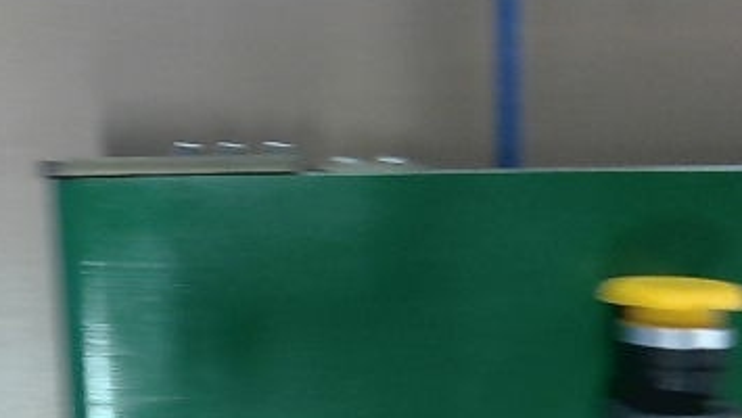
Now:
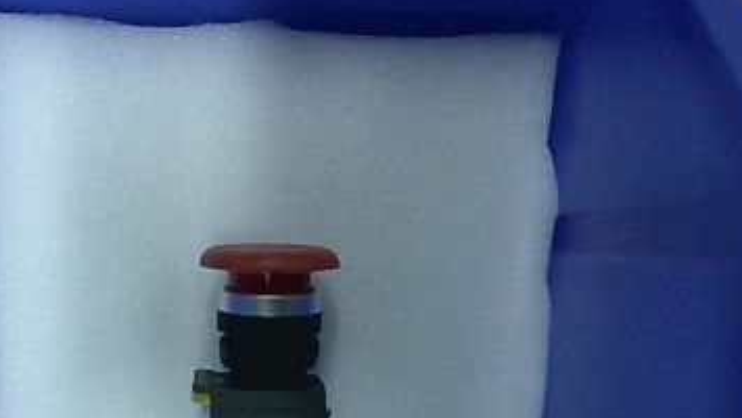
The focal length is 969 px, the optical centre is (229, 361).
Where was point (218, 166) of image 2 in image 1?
out of view
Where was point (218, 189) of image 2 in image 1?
out of view
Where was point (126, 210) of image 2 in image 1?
out of view
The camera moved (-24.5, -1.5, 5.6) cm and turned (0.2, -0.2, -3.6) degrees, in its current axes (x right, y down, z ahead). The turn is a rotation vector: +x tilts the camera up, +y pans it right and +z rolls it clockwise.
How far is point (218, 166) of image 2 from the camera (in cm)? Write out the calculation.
Match in image 1: out of view, so can't triangulate
Estimated depth ~ 28.3 cm
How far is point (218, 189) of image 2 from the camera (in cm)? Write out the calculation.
Match in image 1: out of view, so can't triangulate
Estimated depth ~ 28.4 cm
